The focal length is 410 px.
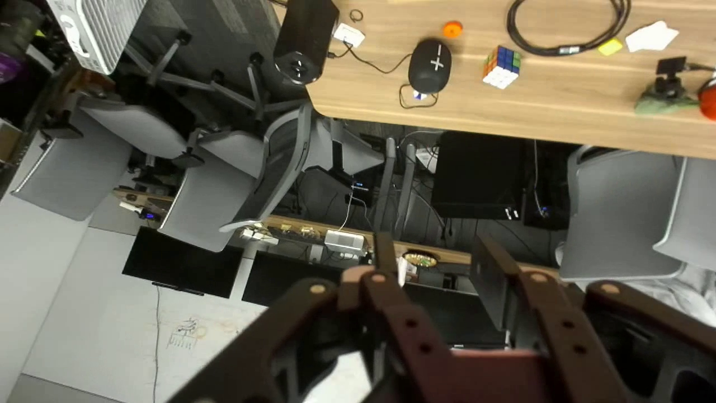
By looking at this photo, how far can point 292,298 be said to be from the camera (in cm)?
11.4

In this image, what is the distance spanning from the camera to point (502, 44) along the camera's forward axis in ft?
2.98

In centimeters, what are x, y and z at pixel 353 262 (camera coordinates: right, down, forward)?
(-4.7, 43.8, 307.5)

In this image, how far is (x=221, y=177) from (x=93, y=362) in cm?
183.4

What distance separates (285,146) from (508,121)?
112.6cm

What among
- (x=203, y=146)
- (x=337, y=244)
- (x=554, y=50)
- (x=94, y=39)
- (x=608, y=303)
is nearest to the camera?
(x=608, y=303)

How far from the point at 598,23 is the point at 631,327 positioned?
89.1 centimetres

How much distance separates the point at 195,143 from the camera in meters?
2.34

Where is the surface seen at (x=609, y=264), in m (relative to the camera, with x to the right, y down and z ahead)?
(0.815, 0.198, 1.338)

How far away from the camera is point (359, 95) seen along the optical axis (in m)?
1.20

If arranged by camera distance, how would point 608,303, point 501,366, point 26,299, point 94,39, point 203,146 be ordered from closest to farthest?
point 501,366 < point 608,303 < point 94,39 < point 203,146 < point 26,299

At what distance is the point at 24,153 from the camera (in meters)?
2.43

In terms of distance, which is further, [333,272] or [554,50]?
[333,272]

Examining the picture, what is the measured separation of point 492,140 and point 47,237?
10.534 ft

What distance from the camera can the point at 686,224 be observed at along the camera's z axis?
116.2 centimetres

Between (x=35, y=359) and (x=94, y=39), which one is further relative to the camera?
(x=35, y=359)

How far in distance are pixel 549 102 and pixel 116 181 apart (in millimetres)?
2405

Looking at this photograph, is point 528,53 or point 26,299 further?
point 26,299

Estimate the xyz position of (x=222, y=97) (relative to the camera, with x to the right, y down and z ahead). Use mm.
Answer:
(-912, -710, 2727)

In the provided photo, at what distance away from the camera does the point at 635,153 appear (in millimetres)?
1345

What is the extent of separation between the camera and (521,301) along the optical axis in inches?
4.77

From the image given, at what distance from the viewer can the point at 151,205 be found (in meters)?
3.02

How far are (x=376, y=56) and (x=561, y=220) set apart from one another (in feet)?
6.56
